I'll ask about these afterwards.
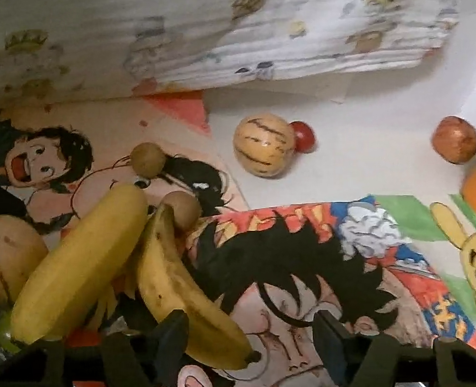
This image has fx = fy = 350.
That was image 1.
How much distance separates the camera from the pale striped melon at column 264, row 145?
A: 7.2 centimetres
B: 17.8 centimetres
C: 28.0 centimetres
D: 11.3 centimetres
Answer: C: 28.0 centimetres
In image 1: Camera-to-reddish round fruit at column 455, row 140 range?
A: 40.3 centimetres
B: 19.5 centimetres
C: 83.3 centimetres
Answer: A: 40.3 centimetres
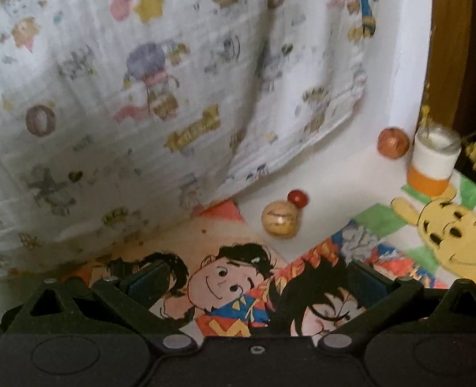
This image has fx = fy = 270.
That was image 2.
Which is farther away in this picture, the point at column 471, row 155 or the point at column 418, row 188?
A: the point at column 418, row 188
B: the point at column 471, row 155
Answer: A: the point at column 418, row 188
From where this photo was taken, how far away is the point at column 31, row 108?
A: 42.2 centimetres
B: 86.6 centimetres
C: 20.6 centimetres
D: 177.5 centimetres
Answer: C: 20.6 centimetres
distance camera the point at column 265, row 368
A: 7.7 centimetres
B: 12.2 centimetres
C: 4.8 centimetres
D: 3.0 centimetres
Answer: C: 4.8 centimetres
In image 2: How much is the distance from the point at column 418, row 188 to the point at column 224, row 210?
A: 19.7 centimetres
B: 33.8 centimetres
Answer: B: 33.8 centimetres
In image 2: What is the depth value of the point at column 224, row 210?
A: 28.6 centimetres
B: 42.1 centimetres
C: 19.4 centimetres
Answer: B: 42.1 centimetres
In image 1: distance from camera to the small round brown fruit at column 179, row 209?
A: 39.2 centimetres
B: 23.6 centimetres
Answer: B: 23.6 centimetres
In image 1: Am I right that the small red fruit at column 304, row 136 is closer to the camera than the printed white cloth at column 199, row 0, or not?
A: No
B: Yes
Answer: A: No
